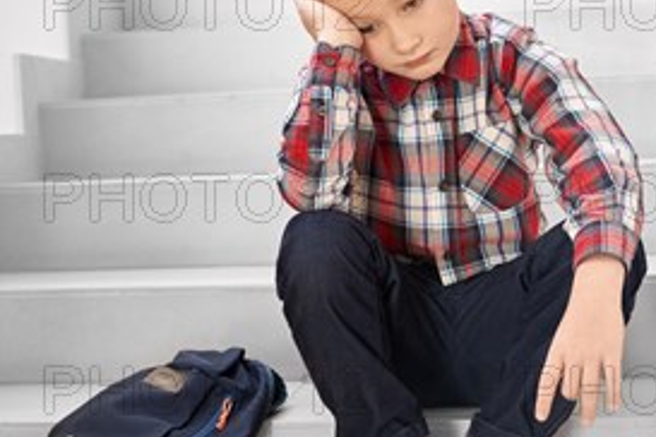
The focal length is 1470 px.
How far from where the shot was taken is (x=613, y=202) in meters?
1.59

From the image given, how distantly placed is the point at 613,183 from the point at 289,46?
4.31ft

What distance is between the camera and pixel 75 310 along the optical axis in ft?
6.70

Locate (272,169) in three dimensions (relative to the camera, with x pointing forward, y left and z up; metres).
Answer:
(2.47, 0.09, 0.08)

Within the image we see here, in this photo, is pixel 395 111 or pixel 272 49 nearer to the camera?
pixel 395 111

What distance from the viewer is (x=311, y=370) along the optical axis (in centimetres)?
164

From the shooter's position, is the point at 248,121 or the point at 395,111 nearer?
the point at 395,111

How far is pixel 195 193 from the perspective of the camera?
2.29m

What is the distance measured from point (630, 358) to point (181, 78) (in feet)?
4.20

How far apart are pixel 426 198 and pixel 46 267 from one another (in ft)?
2.77

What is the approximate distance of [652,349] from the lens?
189 centimetres

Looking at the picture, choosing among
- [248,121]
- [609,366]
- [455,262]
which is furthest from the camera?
[248,121]

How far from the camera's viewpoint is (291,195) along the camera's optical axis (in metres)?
1.72

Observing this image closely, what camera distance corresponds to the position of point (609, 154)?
64.0 inches

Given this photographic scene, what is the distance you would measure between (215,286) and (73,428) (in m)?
0.38

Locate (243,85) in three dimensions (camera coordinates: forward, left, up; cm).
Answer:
(283, 16, 26)

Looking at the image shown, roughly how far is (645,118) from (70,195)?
934 mm

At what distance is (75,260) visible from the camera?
2.35 meters

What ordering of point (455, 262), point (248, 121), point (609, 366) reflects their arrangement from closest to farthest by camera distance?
point (609, 366) → point (455, 262) → point (248, 121)

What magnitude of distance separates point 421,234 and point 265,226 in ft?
1.69

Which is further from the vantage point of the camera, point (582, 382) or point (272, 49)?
point (272, 49)

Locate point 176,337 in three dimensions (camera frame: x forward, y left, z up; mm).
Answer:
(2017, 209, -164)

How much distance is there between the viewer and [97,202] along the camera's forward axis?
2.33 meters
